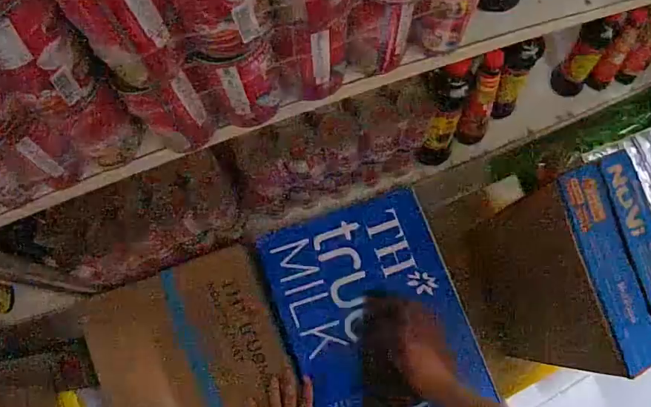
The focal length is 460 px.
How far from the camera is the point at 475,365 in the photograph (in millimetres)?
633

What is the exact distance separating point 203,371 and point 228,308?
0.103 m

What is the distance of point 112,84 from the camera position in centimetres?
25.0

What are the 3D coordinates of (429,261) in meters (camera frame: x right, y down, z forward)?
(0.153, 0.089, 0.668)

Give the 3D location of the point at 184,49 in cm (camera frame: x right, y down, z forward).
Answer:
(-8.0, -8.1, 23.4)

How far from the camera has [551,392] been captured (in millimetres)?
1088

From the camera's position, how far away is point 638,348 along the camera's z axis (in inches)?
17.38

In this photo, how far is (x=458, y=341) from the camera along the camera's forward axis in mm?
641

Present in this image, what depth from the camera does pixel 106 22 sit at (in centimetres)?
19.6

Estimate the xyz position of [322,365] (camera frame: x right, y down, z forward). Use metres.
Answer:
(-0.010, 0.232, 0.627)

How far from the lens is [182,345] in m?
0.625

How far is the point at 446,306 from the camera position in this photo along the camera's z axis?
25.85 inches

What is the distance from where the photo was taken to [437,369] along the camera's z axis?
624 millimetres
